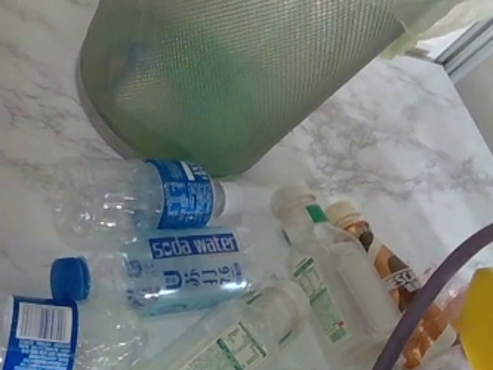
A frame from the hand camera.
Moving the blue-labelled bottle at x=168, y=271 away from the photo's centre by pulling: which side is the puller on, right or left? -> left
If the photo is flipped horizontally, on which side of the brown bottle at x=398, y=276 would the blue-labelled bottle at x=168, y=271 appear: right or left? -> right
